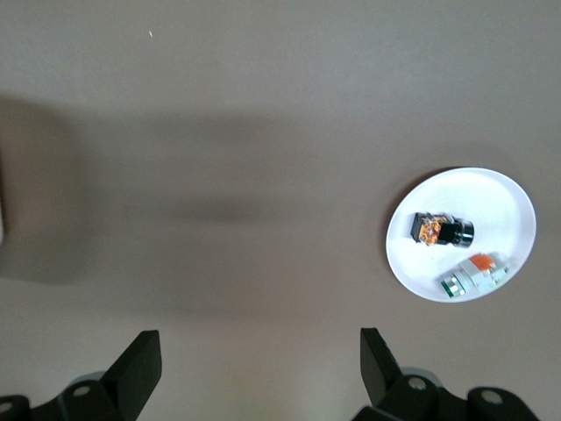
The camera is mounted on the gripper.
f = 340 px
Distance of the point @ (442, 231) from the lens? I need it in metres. 0.411
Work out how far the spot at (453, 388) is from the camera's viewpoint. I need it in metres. 0.526
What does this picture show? Two small cylindrical objects sit on a white oval plate on a plain grey-beige surface, with black gripper fingers at the bottom of the view.
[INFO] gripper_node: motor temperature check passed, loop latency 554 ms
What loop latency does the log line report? The log line reports a loop latency of 554 ms.
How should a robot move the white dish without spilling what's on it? Grip it gently by the rim and keep it level while moving it slowly.
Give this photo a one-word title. Plate
